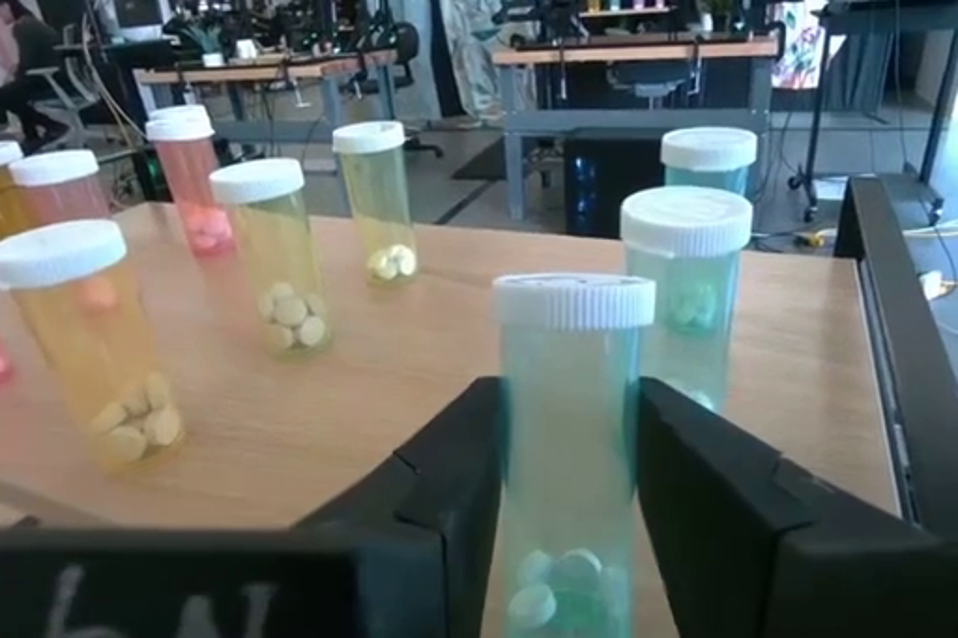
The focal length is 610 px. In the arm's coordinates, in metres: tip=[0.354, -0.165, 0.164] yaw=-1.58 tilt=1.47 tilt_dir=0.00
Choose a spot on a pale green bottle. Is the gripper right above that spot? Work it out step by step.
Pale green bottle: pixel (571, 435)
Going straight down, the gripper lands at: (567, 400)
Offset right in the image ≈ 0.000 m
Offset up in the image ≈ -0.012 m
Image right, in the arm's axes = (cos(yaw), sin(yaw)) = (cos(-1.58), sin(-1.58)) = (-0.009, -1.000)
Image up, in the arm's axes = (-sin(yaw), cos(yaw)) = (1.000, -0.009)
Move = offset right · image right + offset up · image up = 0.000 · (-0.009, -1.000) + (-0.012) · (1.000, -0.009) = (-0.012, 0.000) m
Goal = tip + move = (0.354, -0.165) + (-0.012, 0.000) = (0.342, -0.165) m
Distance to move = √((-0.012)² + 0.000²) = 0.012 m
Lined up (within 0.02 m)? 0.012 < 0.02, so yes
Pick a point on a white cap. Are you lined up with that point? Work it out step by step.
White cap: pixel (573, 304)
Going straight down, the gripper lands at: (567, 400)
Offset right in the image ≈ 0.002 m
Offset up in the image ≈ -0.009 m, ignoring height (the point only appears above the landing spot because of the viewpoint)
Image right, in the arm's axes = (cos(yaw), sin(yaw)) = (cos(-1.58), sin(-1.58)) = (-0.009, -1.000)
Image up, in the arm's axes = (-sin(yaw), cos(yaw)) = (1.000, -0.009)
Move = offset right · image right + offset up · image up = 0.002 · (-0.009, -1.000) + (-0.009) · (1.000, -0.009) = (-0.009, -0.002) m
Goal = tip + move = (0.354, -0.165) + (-0.009, -0.002) = (0.345, -0.167) m
Distance to move = √((-0.009)² + (-0.002)²) = 0.009 m
Lined up (within 0.02 m)? 0.009 < 0.02, so yes
